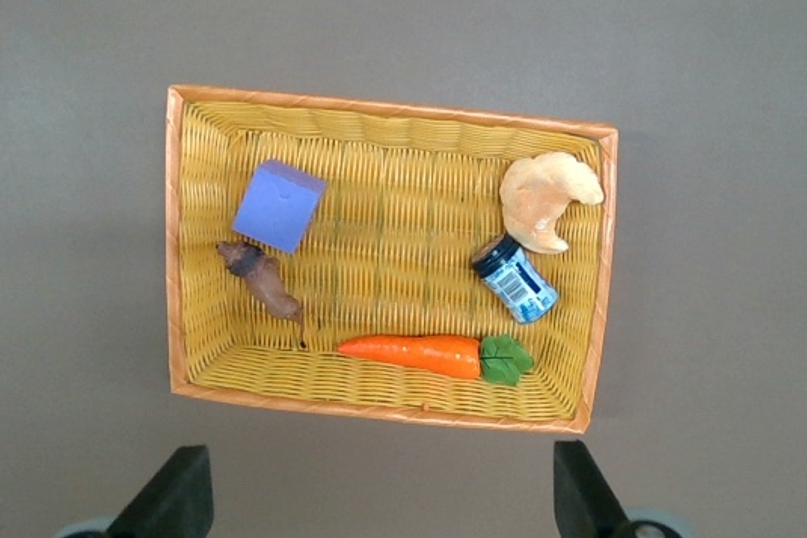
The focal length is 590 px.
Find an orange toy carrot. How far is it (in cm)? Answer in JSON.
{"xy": [451, 356], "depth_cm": 56.3}
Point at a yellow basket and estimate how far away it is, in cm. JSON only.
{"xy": [414, 172], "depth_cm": 56.7}
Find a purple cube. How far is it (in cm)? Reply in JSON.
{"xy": [284, 195], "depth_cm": 51.1}
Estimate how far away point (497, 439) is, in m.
0.60
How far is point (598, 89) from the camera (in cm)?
55.9
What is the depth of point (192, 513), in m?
0.14
